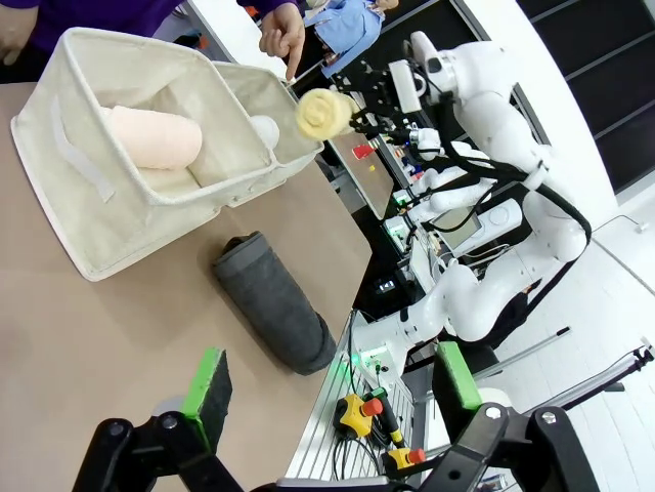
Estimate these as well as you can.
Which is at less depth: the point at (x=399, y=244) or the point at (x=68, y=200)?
the point at (x=68, y=200)
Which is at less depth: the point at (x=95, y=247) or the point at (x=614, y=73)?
the point at (x=95, y=247)
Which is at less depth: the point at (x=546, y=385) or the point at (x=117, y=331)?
the point at (x=117, y=331)
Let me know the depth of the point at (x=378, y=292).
~2.8 m
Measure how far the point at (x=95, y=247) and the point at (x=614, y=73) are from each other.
~5.3 m
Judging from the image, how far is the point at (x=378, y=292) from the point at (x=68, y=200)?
~2.6 m
